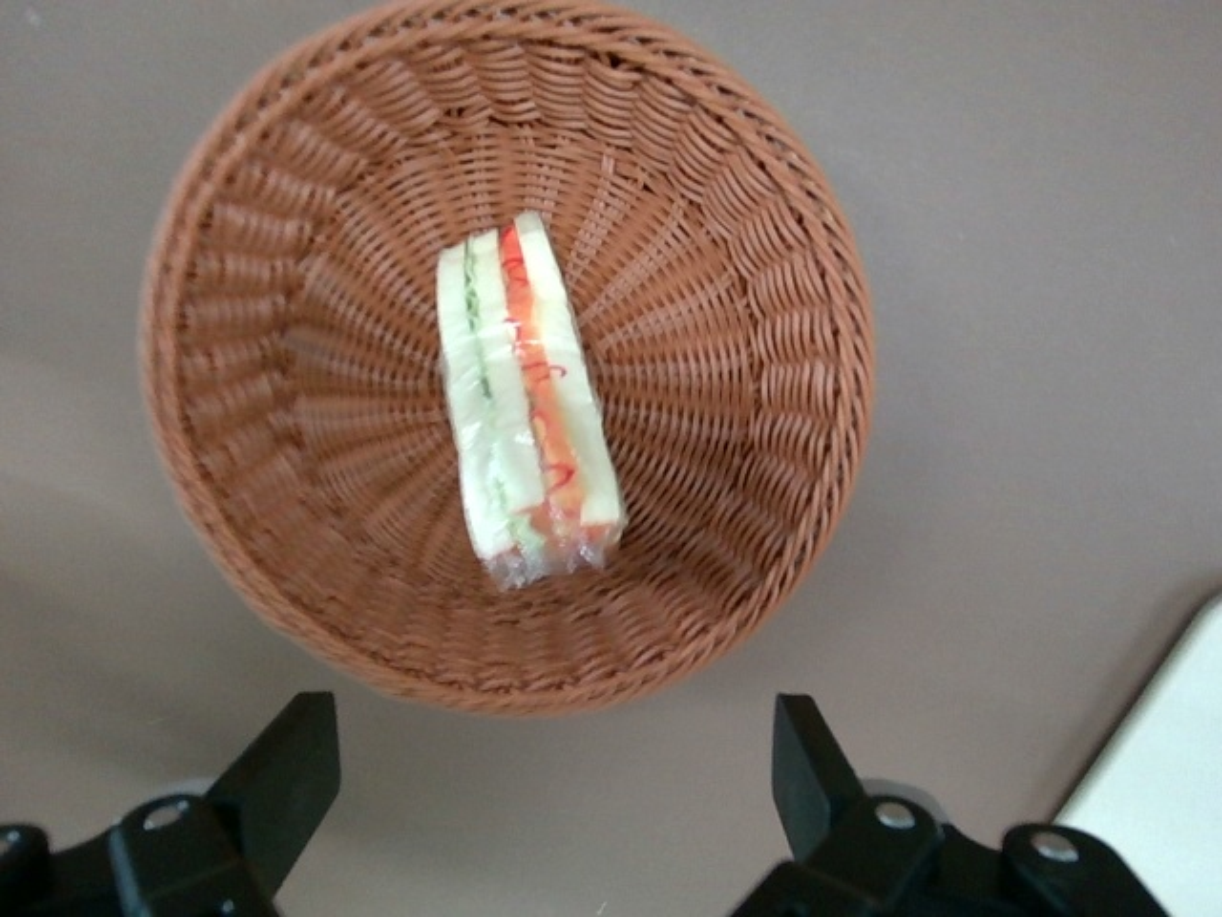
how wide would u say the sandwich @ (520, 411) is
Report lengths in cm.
about 5.4 centimeters

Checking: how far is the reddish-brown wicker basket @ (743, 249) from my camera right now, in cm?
about 31.3 centimeters

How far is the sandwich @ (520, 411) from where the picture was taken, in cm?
about 26.1 centimeters

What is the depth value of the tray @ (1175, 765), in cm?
about 38.9 centimeters

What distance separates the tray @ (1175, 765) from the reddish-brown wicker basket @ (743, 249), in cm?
about 35.4 centimeters

